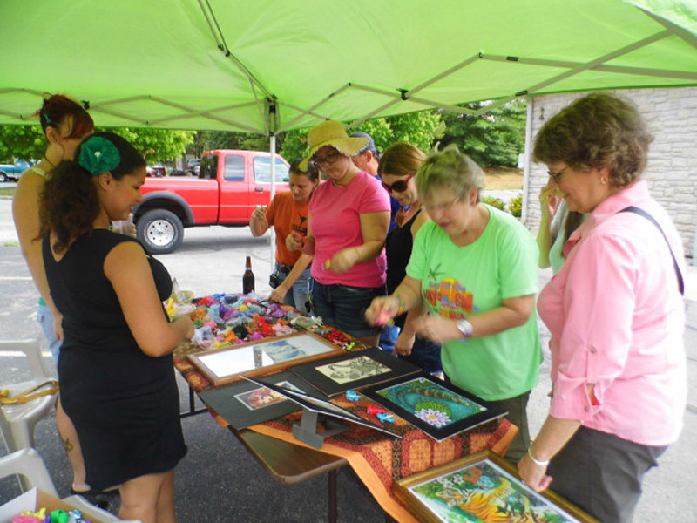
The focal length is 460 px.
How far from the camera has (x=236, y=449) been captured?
112 inches

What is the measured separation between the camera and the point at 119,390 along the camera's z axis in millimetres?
1435

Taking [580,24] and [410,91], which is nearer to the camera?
[580,24]

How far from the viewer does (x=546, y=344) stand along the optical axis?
184 inches

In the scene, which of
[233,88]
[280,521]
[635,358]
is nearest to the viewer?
[635,358]

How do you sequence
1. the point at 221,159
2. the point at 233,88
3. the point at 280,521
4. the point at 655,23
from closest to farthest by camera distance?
the point at 655,23 → the point at 280,521 → the point at 233,88 → the point at 221,159

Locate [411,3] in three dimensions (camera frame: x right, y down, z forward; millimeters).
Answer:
(294, -1198, 2148)

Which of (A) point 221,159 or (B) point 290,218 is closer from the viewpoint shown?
(B) point 290,218

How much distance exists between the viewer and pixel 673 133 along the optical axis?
8203 millimetres

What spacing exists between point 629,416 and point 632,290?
0.33m

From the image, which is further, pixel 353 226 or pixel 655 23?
pixel 353 226

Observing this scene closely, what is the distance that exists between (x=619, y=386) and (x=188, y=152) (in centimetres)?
4738

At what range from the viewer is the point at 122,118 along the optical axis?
4.83m

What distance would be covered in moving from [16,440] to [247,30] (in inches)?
99.3

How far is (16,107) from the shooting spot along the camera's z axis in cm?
445

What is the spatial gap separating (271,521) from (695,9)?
2492mm

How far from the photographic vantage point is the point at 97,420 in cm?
144

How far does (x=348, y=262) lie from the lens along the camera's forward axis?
7.30ft

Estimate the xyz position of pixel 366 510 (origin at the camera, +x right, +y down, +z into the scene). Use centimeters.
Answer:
(9, 125, 232)

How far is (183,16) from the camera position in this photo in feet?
8.82

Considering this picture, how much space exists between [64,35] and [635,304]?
3374mm

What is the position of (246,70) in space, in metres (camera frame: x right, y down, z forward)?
(-0.78, -1.46, 3.53)

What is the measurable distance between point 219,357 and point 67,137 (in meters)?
1.33
